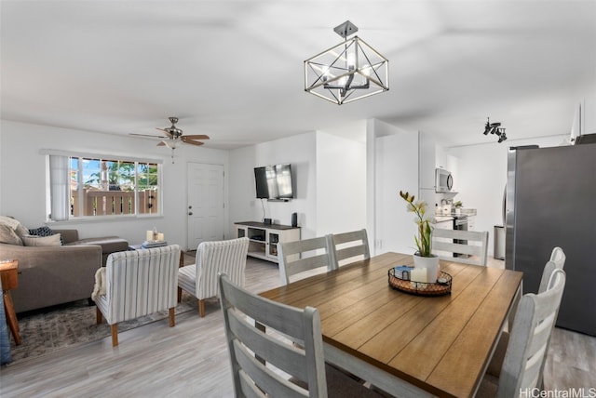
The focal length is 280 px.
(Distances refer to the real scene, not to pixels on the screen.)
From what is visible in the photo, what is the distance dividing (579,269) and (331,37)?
9.82 feet

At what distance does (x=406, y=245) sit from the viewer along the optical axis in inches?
149

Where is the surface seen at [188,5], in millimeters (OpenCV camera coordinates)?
(-661, -1173, 1672)

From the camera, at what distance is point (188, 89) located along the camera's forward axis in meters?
3.04

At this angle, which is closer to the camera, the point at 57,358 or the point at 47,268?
the point at 57,358

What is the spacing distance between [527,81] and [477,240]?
1837mm

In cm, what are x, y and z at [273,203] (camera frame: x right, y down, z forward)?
(-52, 9, 588)

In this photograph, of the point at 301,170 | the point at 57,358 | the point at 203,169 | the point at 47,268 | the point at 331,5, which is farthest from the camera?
the point at 203,169

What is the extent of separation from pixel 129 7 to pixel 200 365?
2.49 m

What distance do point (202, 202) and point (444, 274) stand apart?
5.85m

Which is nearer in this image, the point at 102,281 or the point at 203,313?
the point at 102,281

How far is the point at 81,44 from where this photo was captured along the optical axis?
2123 millimetres

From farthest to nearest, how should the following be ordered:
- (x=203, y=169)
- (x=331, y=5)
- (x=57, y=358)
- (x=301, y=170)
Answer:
1. (x=203, y=169)
2. (x=301, y=170)
3. (x=57, y=358)
4. (x=331, y=5)

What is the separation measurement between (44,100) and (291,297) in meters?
4.05

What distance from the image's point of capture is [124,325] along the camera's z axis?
2.74 m

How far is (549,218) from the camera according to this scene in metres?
2.65

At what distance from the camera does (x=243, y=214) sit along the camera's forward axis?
21.7 feet

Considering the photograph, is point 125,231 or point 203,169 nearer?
point 125,231

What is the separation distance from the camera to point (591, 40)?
2.01 m

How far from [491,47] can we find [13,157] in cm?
641

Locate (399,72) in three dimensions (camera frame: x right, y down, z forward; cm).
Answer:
(95, -118, 259)

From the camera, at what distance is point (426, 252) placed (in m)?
1.53

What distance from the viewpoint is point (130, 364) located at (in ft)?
6.93
